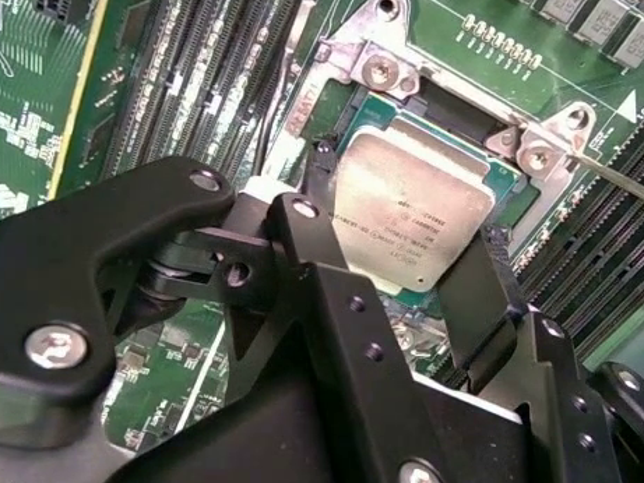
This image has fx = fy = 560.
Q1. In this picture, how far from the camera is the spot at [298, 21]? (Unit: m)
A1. 0.131 m.

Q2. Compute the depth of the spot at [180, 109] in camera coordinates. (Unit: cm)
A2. 14.4 cm.

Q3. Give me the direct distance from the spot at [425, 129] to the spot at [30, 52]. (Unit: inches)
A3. 4.0 in.

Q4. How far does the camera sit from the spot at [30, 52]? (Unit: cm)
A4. 14.2 cm.

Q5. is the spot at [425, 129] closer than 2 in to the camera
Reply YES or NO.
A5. NO.

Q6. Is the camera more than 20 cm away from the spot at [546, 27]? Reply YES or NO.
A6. NO.

